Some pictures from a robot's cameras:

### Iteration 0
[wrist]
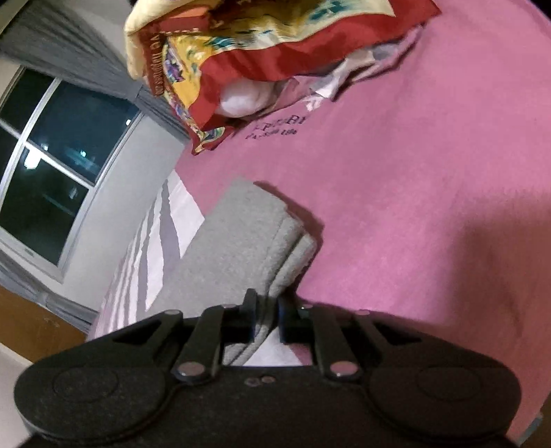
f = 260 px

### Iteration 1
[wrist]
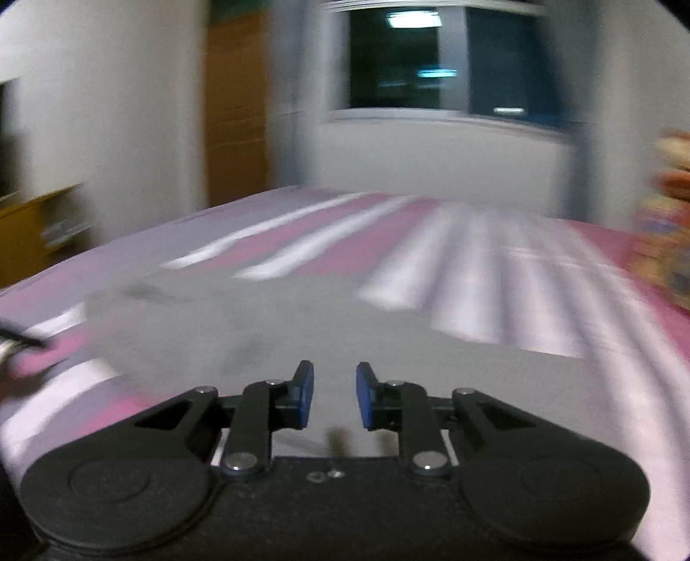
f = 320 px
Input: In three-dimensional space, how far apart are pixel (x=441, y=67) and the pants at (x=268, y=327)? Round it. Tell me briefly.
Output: Straight-line distance, pixel (x=441, y=67) to the pants at (x=268, y=327): 214 centimetres.
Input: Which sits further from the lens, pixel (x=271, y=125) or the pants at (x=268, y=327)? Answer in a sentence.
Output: From the camera's viewpoint, the farther of the pants at (x=268, y=327) and pixel (x=271, y=125) is pixel (x=271, y=125).
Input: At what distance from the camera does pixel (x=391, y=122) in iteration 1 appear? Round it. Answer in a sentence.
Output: Measured from the camera, pixel (x=391, y=122) in iteration 1 is 189 centimetres away.
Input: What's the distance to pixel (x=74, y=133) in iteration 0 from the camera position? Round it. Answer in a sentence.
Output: The scene depth at pixel (x=74, y=133) in iteration 0 is 162 centimetres.
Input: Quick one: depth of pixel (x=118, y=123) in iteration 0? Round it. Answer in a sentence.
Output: The distance between the lens and pixel (x=118, y=123) in iteration 0 is 177 centimetres.
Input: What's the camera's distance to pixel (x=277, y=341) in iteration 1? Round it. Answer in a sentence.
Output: Seen from the camera, pixel (x=277, y=341) in iteration 1 lies at a depth of 30 centimetres.
